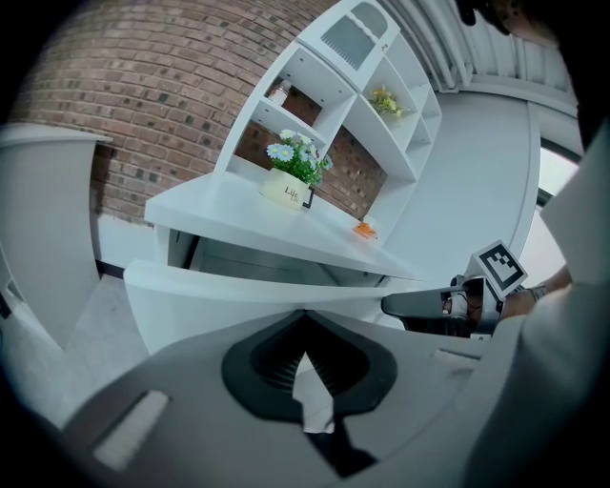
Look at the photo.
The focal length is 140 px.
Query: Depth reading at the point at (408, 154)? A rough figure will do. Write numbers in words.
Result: Eight hundred twenty millimetres
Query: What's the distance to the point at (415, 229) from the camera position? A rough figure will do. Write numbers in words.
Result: Eight hundred forty-two millimetres
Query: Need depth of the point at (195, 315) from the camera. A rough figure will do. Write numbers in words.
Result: Eighty-four millimetres
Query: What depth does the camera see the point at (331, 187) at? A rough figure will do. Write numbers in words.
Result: Nine hundred seven millimetres
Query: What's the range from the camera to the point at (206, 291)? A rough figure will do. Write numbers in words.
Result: Eighty-six millimetres
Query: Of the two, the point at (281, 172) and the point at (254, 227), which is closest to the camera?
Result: The point at (254, 227)
